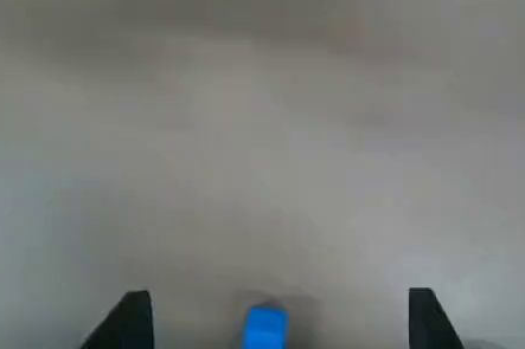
Q1. What side-to-side motion aligns the claw with the blue cube? (Unit: cm) Tell me briefly.
A1. Estimate: 1.3 cm left.

Q2. If the gripper moves 2 cm in the direction it points, is it still short of the blue cube, or not? Answer yes or no.
A2. Yes

Q3. Estimate the vertical offset, in the gripper frame, from the end-effector axis to the blue cube. (Unit: cm) Tell me briefly.
A3. Around 4.8 cm down, I think.

